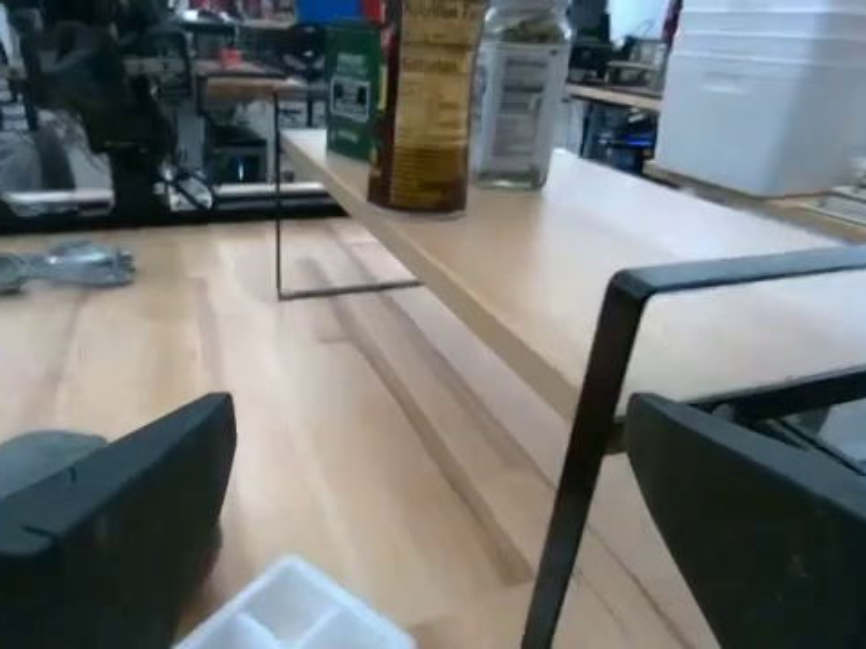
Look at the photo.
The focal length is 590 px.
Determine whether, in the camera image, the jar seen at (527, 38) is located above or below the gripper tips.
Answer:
Above.
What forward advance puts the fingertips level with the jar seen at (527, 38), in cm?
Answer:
Around 22.4 centimetres.
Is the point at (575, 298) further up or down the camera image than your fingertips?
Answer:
Up.
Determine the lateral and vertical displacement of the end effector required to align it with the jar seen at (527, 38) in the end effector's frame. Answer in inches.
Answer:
2.4 inches right / 3.4 inches up.
